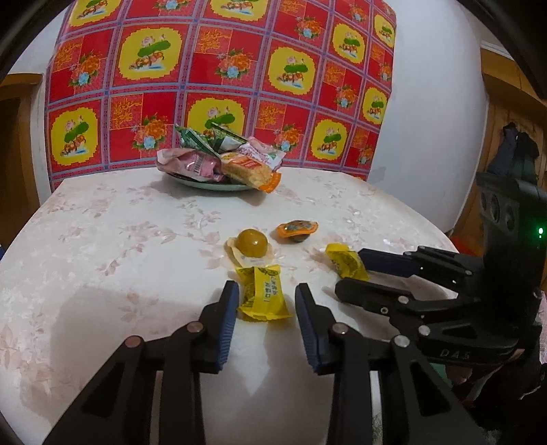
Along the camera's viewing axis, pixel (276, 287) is 4.8 in out.
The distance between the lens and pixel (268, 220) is 8.9 in.
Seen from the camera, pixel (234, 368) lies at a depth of 3.5 in.
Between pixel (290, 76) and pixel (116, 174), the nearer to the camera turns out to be pixel (116, 174).
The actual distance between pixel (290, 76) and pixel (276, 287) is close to 17.4 in.
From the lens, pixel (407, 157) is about 26.6 in away.
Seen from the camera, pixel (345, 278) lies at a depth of 5.3 in.
